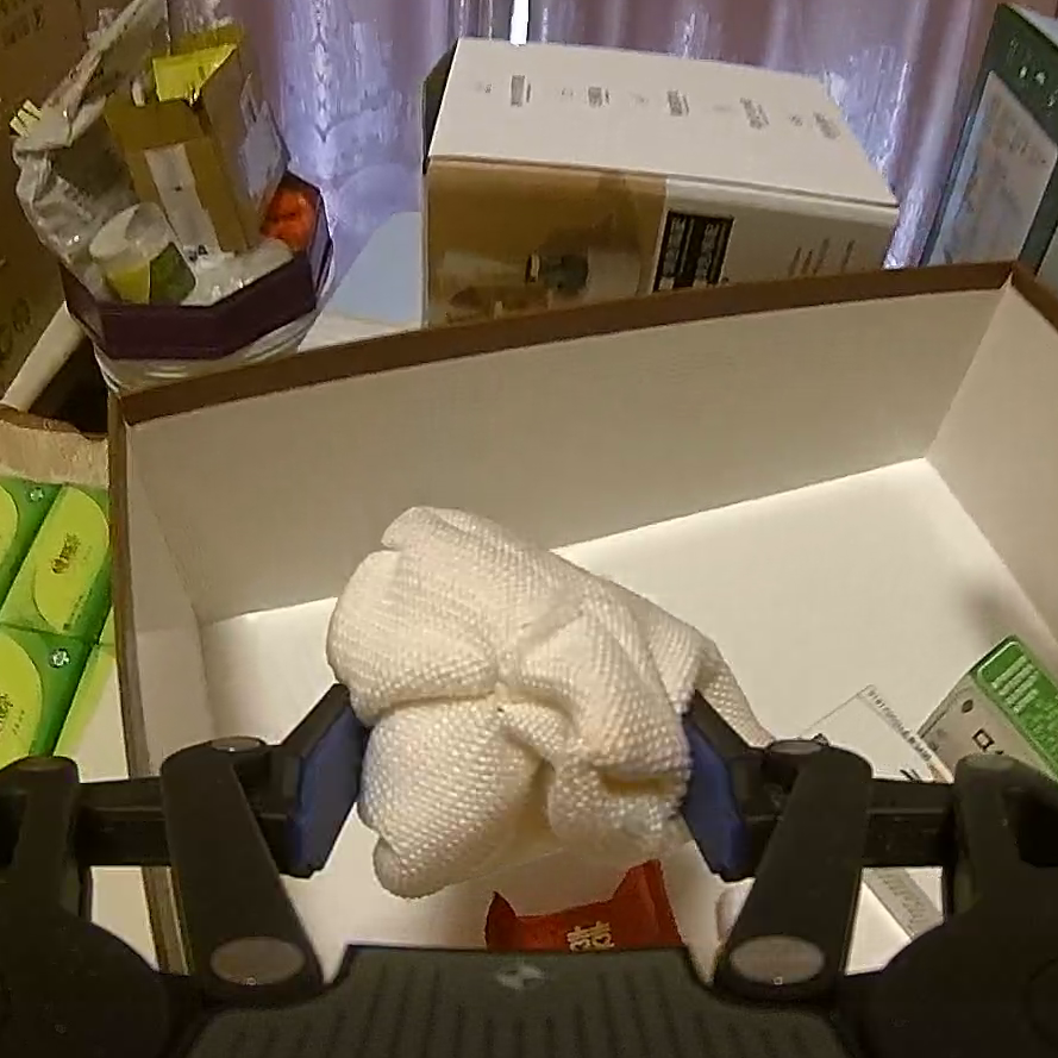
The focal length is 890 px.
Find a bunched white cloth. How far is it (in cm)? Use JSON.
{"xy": [520, 677], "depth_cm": 13.0}
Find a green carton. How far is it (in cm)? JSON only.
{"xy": [1044, 737], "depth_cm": 24.0}
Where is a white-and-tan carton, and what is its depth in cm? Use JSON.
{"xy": [651, 177], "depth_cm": 30.4}
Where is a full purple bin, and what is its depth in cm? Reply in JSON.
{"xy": [187, 273], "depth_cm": 83.5}
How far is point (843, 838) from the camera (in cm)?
7.9
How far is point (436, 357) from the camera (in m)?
0.262
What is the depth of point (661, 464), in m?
0.332
